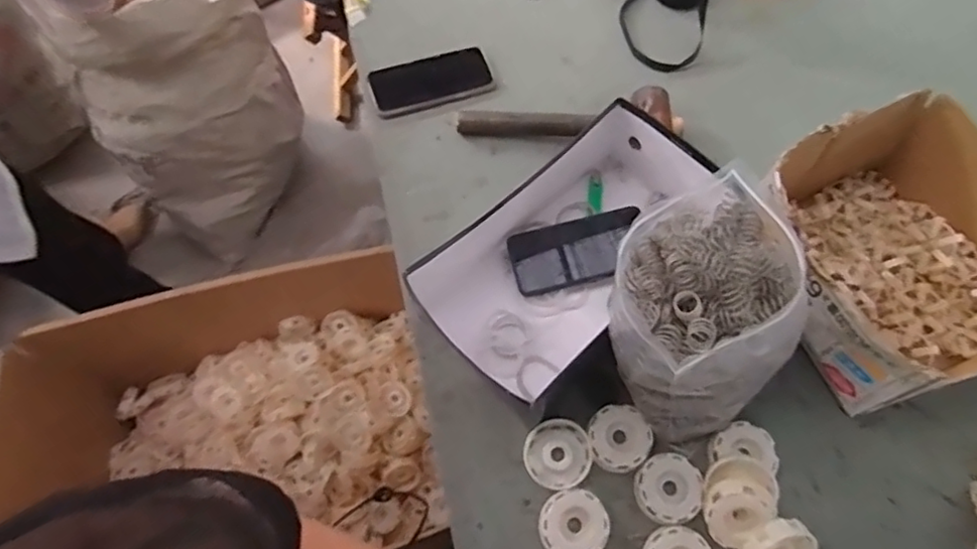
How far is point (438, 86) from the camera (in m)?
0.845
